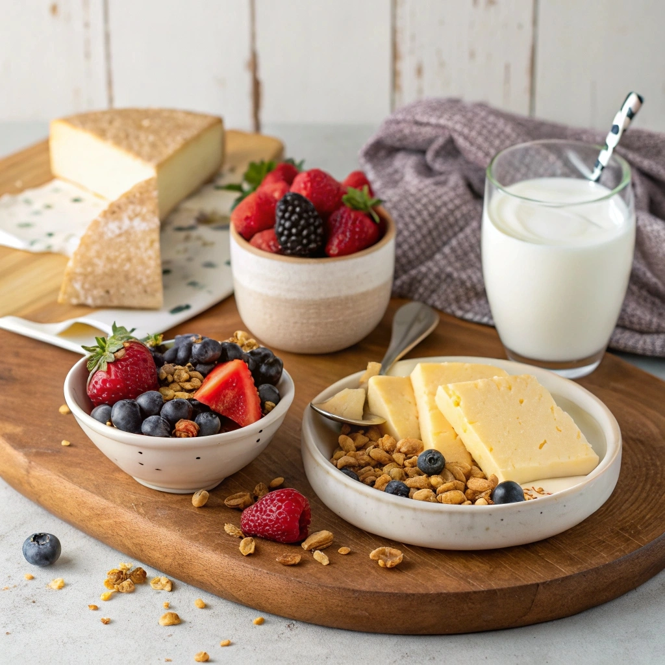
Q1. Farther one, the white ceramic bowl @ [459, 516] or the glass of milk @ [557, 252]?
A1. The farther one is the glass of milk.

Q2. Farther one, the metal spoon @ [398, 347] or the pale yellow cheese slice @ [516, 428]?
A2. The farther one is the metal spoon.

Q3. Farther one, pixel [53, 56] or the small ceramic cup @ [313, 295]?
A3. The farther one is pixel [53, 56].

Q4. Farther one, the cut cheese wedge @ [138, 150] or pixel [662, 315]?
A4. The farther one is the cut cheese wedge @ [138, 150].

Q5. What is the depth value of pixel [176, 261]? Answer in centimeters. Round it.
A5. 88 centimeters, roughly.

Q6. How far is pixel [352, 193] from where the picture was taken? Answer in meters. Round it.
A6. Looks like 0.77 meters.

